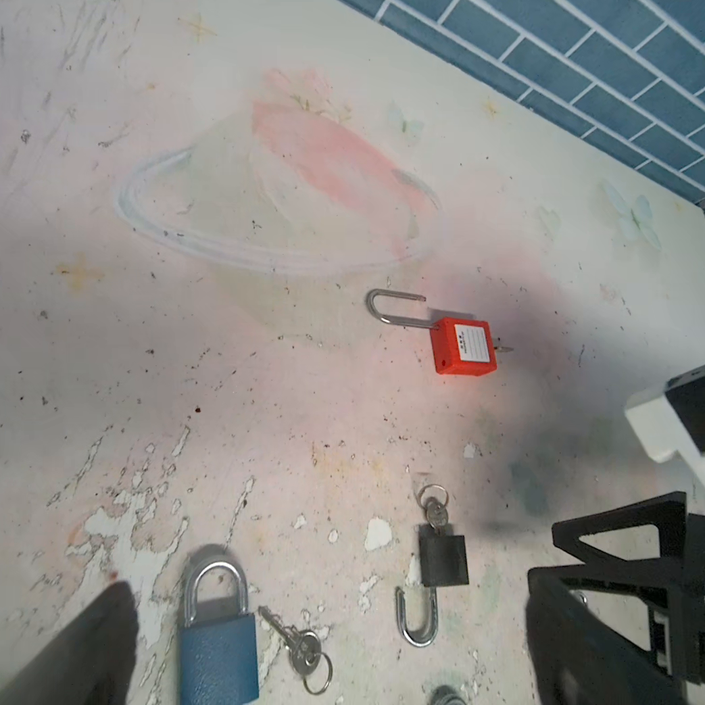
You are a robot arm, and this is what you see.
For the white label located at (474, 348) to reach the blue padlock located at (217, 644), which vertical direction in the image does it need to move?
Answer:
Down.
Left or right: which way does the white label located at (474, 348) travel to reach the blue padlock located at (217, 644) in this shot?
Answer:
Left.
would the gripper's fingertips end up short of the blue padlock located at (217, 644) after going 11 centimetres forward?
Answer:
No.
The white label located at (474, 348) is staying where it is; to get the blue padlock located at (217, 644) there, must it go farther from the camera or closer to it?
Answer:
Farther.
